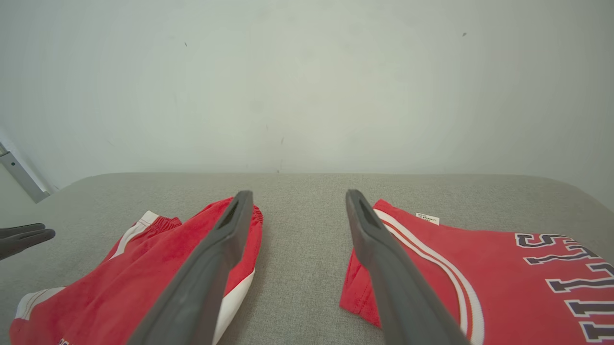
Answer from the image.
Input: I need to know: is the surface at x=534, y=289 nearer the camera than the garment seen at x=144, y=273 is? Return a boolean.
Output: true
Input: Give the 3D distance separating the jersey seen at x=479, y=268 and the garment seen at x=144, y=273.
Output: 29.1 centimeters
Input: Based on this photo, what's the distance between the surface at x=325, y=115 and the surface at x=544, y=101?
Output: 41.8 centimeters
